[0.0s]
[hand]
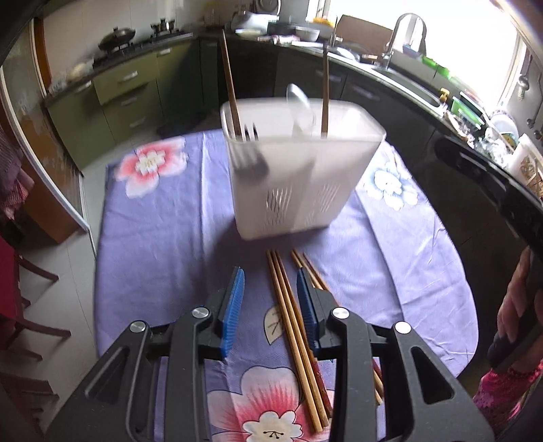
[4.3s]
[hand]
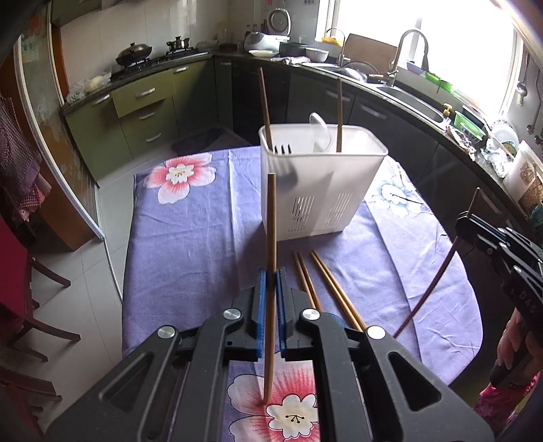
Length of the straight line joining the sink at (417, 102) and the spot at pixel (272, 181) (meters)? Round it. 1.25
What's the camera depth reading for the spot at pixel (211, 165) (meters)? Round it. 0.43
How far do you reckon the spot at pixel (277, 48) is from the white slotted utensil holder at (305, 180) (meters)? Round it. 1.47
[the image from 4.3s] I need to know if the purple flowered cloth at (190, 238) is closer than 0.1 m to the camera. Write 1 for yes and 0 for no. 0
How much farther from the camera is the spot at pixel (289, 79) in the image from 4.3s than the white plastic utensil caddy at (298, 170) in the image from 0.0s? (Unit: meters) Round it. 0.78
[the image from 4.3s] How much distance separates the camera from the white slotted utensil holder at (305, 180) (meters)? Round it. 0.22
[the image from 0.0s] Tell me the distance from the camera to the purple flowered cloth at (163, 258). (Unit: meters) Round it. 0.25
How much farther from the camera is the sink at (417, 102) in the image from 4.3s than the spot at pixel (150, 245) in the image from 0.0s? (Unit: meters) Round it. 0.54
